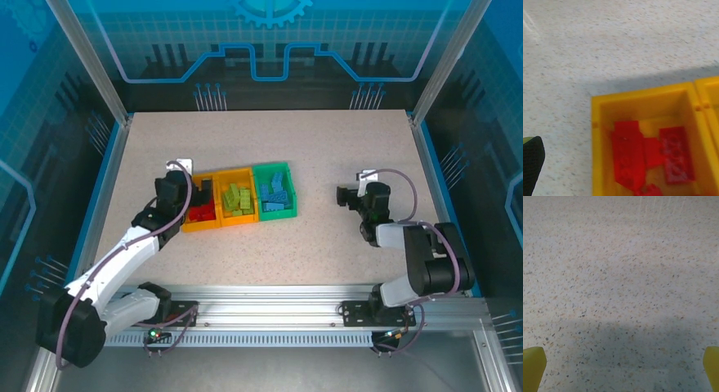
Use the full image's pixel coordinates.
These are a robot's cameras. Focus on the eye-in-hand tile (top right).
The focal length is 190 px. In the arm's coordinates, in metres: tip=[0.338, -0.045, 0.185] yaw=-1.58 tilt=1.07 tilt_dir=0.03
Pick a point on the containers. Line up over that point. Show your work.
Containers: at (641, 95)
Where the gripper would land: (643, 180)
Offset right in the image ~ 0.001 m
Offset up in the image ~ 0.085 m
Image right, in the arm's axes = (cos(yaw), sin(yaw)) = (cos(-1.58), sin(-1.58)) = (-0.009, -1.000)
Image up, in the arm's axes = (-sin(yaw), cos(yaw)) = (1.000, -0.009)
Move = offset right * image right + offset up * image up = 0.001 * (-0.009, -1.000) + 0.085 * (1.000, -0.009) = (0.085, -0.002) m
Target = tip + move = (0.338, -0.045) + (0.085, -0.002) = (0.423, -0.047) m
Length of the move = sqrt(0.085**2 + (-0.002)**2) = 0.085 m
Already lined up (within 0.02 m)? 0.085 >= 0.02, so no
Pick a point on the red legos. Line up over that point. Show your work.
Red legos: at (673, 154)
Where the gripper would land: (643, 180)
Offset right in the image ~ 0.038 m
Offset up in the image ~ 0.030 m
Image right, in the arm's axes = (cos(yaw), sin(yaw)) = (cos(-1.58), sin(-1.58)) = (-0.009, -1.000)
Image up, in the arm's axes = (-sin(yaw), cos(yaw)) = (1.000, -0.009)
Move = offset right * image right + offset up * image up = 0.038 * (-0.009, -1.000) + 0.030 * (1.000, -0.009) = (0.030, -0.038) m
Target = tip + move = (0.338, -0.045) + (0.030, -0.038) = (0.368, -0.083) m
Length of the move = sqrt(0.030**2 + (-0.038)**2) = 0.048 m
Already lined up (within 0.02 m)? 0.048 >= 0.02, so no
